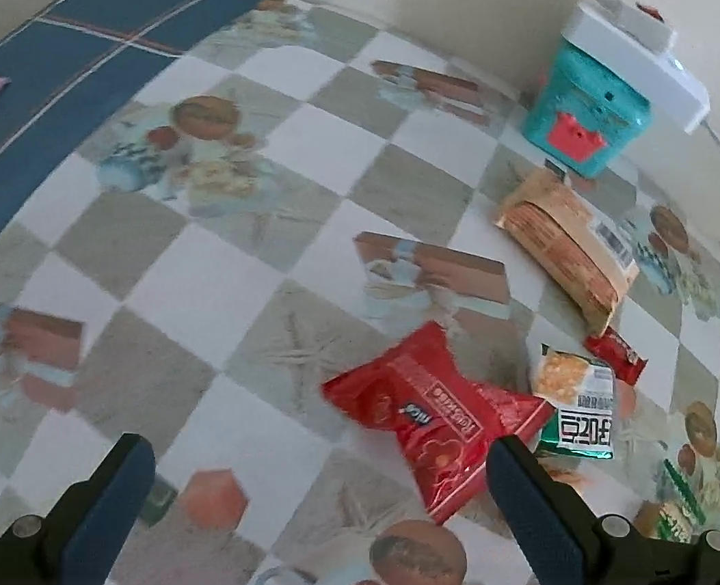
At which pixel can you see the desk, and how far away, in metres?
[156, 290], 0.203 metres

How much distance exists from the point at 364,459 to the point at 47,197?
0.25 meters

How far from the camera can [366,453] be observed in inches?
7.48

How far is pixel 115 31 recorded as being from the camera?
0.29 m

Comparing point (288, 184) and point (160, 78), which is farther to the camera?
point (160, 78)

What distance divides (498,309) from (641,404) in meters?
0.12

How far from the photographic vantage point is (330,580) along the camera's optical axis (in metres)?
0.16

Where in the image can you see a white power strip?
[645,57]

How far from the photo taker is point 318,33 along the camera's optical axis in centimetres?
31.3

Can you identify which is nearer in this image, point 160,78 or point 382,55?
point 160,78

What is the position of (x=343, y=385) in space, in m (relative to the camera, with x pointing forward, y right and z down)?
(0.192, -0.007, 0.043)

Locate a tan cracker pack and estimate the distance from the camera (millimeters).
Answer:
(569,249), 226 millimeters

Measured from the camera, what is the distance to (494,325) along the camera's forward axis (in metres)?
0.23

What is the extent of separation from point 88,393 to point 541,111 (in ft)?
1.14

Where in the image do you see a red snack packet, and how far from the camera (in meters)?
(433, 416), 0.159 meters

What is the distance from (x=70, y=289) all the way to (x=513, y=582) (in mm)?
290

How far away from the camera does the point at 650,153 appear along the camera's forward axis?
1.003ft

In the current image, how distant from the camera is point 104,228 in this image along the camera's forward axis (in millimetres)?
212

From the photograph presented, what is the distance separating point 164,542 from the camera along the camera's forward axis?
154mm

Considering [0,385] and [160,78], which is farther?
[160,78]

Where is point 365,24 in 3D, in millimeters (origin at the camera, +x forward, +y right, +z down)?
(327, 11, -243)

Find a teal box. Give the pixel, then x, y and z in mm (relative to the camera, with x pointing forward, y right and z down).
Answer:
(587, 115), at (248, 162, -126)

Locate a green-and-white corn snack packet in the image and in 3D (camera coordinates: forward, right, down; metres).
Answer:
(580, 402), at (0.192, 0.116, 0.055)
